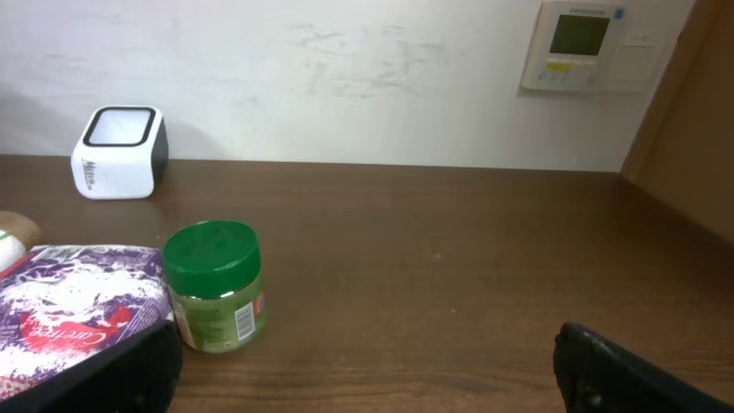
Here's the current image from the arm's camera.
| estimated depth of the point at (567, 48) | 57.1 centimeters |
| the point at (631, 210) depth (from camera) | 56.0 centimeters |
| farther target (the point at (325, 384), the point at (453, 334)) | the point at (453, 334) |
| estimated depth of the point at (692, 314) | 36.6 centimeters |
